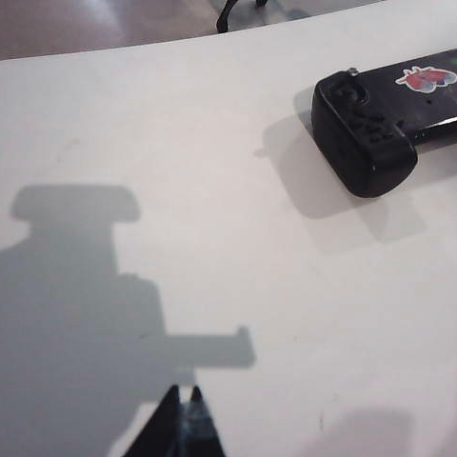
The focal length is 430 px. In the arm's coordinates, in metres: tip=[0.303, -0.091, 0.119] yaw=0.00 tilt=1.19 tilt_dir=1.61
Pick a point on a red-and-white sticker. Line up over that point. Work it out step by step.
Red-and-white sticker: pixel (426, 77)
Going straight down, the gripper lands: below the image
Offset right in the image: about 0.161 m
Offset up in the image: about 0.299 m
Image right, in the arm's axes = (cos(yaw), sin(yaw)) = (cos(0.00), sin(0.00)) = (1.000, 0.000)
Image up, in the arm's axes = (-sin(yaw), cos(yaw)) = (0.000, 1.000)
Move = offset right * image right + offset up * image up = 0.161 * (1.000, 0.000) + 0.299 * (0.000, 1.000) = (0.161, 0.299) m
Goal = tip + move = (0.303, -0.091) + (0.161, 0.299) = (0.464, 0.208) m
Length of the move = sqrt(0.161^2 + 0.299^2) = 0.340 m
Lined up before the move (within 0.02 m)? 0.340 >= 0.02, so no
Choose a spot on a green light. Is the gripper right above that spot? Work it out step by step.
Green light: pixel (455, 62)
Going straight down, the gripper lands: below the image
Offset right in the image: about 0.191 m
Offset up in the image: about 0.319 m
Image right, in the arm's axes = (cos(yaw), sin(yaw)) = (cos(0.00), sin(0.00)) = (1.000, 0.000)
Image up, in the arm's axes = (-sin(yaw), cos(yaw)) = (0.000, 1.000)
Move = offset right * image right + offset up * image up = 0.191 * (1.000, 0.000) + 0.319 * (0.000, 1.000) = (0.191, 0.319) m
Goal = tip + move = (0.303, -0.091) + (0.191, 0.319) = (0.494, 0.228) m
Length of the move = sqrt(0.191^2 + 0.319^2) = 0.372 m
Lined up (within 0.02 m)? 0.372 >= 0.02, so no
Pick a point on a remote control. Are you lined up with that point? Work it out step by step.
Remote control: pixel (407, 109)
Going straight down, the gripper lands: below the image
Offset right in the image: about 0.137 m
Offset up in the image: about 0.259 m
Image right, in the arm's axes = (cos(yaw), sin(yaw)) = (cos(0.00), sin(0.00)) = (1.000, 0.000)
Image up, in the arm's axes = (-sin(yaw), cos(yaw)) = (0.000, 1.000)
Move = offset right * image right + offset up * image up = 0.137 * (1.000, 0.000) + 0.259 * (0.000, 1.000) = (0.137, 0.259) m
Goal = tip + move = (0.303, -0.091) + (0.137, 0.259) = (0.440, 0.168) m
Length of the move = sqrt(0.137^2 + 0.259^2) = 0.293 m
Lined up (within 0.02 m)? 0.293 >= 0.02, so no
